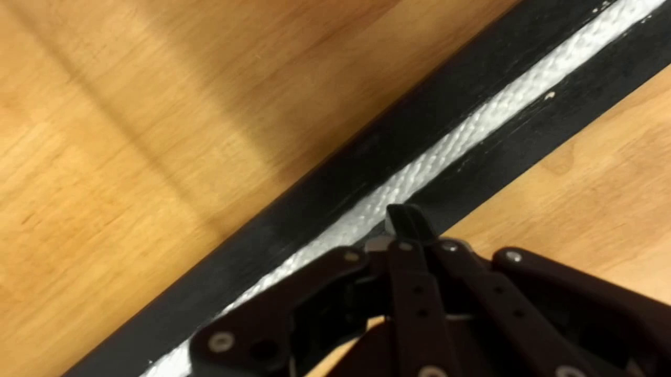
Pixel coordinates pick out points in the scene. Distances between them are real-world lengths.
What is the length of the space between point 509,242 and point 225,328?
0.222 m

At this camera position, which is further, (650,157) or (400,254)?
(650,157)

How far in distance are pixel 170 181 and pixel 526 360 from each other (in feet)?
0.741

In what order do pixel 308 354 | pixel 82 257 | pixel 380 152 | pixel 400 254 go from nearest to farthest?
1. pixel 308 354
2. pixel 400 254
3. pixel 380 152
4. pixel 82 257

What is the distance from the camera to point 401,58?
229mm

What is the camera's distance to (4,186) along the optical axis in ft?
0.800

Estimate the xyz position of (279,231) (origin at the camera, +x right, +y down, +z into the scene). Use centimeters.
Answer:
(-3.0, 2.1, 19.6)

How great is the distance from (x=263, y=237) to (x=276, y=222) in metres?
0.010

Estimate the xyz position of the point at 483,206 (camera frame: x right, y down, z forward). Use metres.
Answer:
(0.096, 0.010, 0.253)

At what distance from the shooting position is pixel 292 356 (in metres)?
0.089

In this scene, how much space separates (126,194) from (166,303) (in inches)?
3.28

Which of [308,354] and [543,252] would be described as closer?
[308,354]

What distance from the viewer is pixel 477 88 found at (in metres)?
0.181

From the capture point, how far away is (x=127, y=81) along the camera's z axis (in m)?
0.229

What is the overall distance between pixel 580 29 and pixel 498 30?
3.8cm

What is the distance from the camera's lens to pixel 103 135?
23.7 cm

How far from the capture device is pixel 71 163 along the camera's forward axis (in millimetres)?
241

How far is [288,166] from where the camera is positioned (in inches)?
9.59

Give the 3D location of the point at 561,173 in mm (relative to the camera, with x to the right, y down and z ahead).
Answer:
(145, -11, 248)

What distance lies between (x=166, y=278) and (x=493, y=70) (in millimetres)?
236

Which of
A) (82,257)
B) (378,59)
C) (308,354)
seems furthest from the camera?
(82,257)

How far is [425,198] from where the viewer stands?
19.3 centimetres

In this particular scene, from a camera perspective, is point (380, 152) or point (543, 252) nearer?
point (380, 152)
